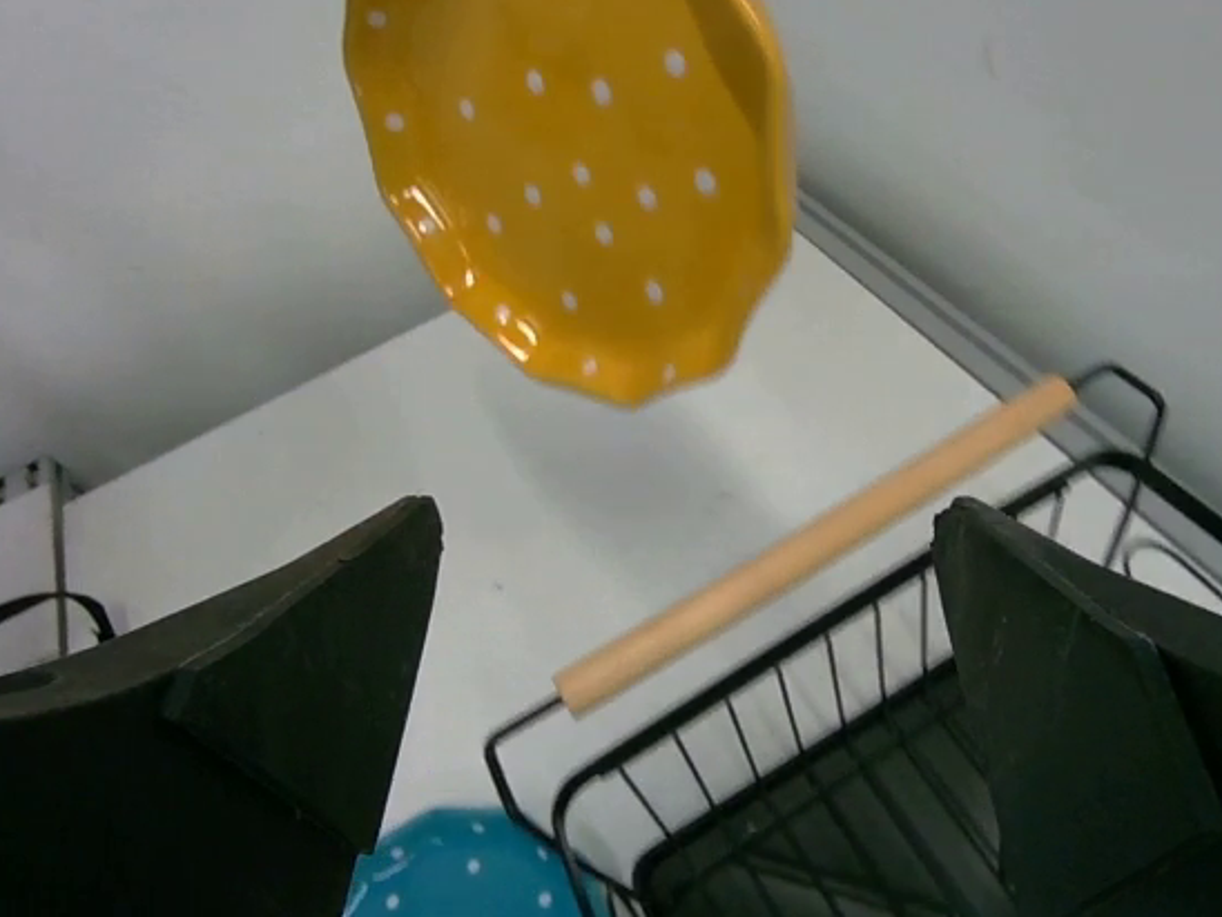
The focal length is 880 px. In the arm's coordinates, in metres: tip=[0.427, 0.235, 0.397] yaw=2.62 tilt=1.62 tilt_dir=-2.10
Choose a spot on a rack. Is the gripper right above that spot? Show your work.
Rack: at (864, 784)
Where the gripper would land: below the image
Error right in the image ≈ 0.033 m
Error up in the image ≈ 0.088 m
Image right, in the arm's axes = (cos(yaw), sin(yaw)) = (cos(2.62), sin(2.62)) = (-0.867, 0.498)
Image up, in the arm's axes = (-sin(yaw), cos(yaw)) = (-0.498, -0.867)
Move = error right · image right + error up · image up = 0.033 · (-0.867, 0.498) + 0.088 · (-0.498, -0.867) = (-0.072, -0.060) m
New position = tip + move = (0.427, 0.235) + (-0.072, -0.060) = (0.355, 0.175) m
Length of the move = √((-0.072)² + (-0.060)²) = 0.094 m
Lined up (within 0.02 m)? 0.094 ≥ 0.02, so no
